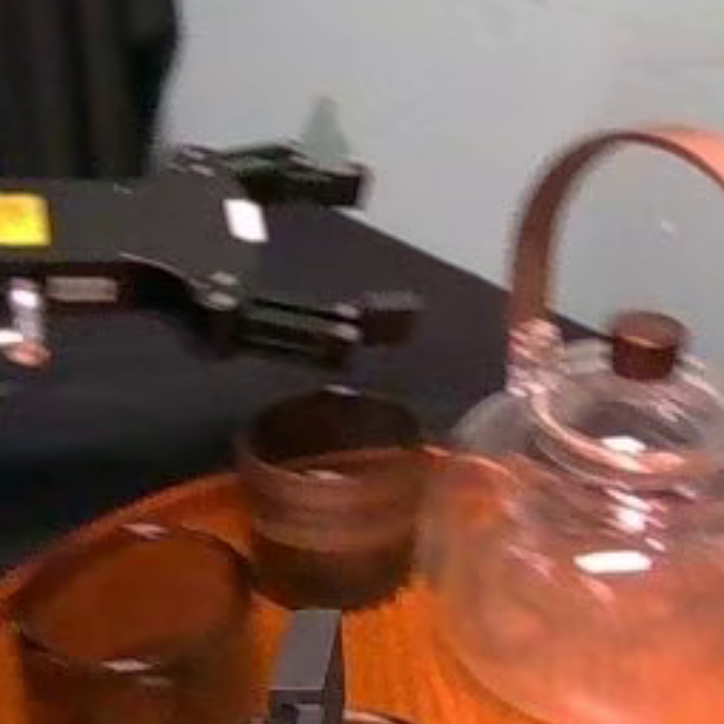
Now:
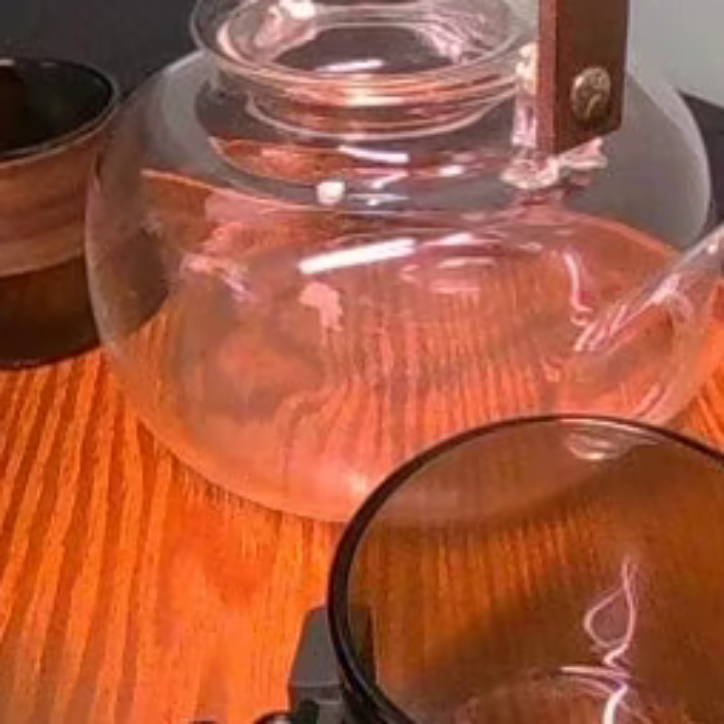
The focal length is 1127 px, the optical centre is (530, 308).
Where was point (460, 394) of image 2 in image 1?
[687, 659]
